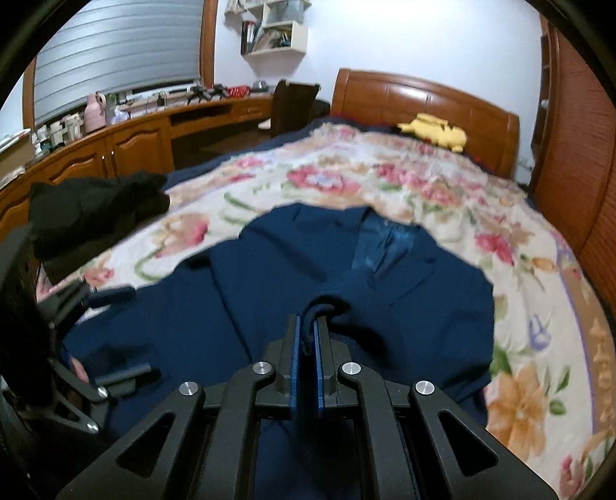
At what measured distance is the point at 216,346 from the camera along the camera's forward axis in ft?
0.775

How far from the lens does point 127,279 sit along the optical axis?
321 millimetres

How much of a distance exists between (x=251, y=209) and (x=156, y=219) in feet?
0.769

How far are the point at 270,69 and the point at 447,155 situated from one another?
1.771m

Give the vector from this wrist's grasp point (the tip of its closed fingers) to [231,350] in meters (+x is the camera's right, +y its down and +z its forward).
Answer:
(-0.080, 0.059, 0.106)

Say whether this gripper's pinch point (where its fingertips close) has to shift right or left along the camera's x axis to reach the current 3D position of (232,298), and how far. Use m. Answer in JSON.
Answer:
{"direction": "left", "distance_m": 0.088}

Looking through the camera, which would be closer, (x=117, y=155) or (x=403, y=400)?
(x=403, y=400)

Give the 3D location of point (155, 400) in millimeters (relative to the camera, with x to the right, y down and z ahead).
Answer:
(-149, 138, 171)

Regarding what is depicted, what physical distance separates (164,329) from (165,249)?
8.12 inches

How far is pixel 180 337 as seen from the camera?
23.8cm

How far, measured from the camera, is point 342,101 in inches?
60.34

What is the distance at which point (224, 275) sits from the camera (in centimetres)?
30.0

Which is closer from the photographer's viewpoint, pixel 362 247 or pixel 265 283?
pixel 265 283

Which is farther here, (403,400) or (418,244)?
(418,244)

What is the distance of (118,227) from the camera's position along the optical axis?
0.406m

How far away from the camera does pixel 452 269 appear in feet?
1.130

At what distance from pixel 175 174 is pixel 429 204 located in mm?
821

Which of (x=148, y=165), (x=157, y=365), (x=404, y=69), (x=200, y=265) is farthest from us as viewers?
(x=404, y=69)

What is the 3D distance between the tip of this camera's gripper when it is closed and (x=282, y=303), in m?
0.164

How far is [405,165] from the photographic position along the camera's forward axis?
0.922 meters

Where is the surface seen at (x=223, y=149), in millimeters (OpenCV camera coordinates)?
(-479, -663, 1228)

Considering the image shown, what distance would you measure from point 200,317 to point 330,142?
1.147m

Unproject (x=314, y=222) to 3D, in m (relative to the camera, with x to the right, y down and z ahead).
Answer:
(0.017, -0.072, 0.435)

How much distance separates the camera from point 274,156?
2.881 feet

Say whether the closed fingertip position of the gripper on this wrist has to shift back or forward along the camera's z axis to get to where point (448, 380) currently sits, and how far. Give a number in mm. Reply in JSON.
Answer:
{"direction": "forward", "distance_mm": 63}

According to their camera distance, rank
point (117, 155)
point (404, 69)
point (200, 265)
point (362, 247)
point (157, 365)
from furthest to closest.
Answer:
point (404, 69) > point (117, 155) > point (362, 247) > point (200, 265) > point (157, 365)

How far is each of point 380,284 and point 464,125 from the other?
1.650m
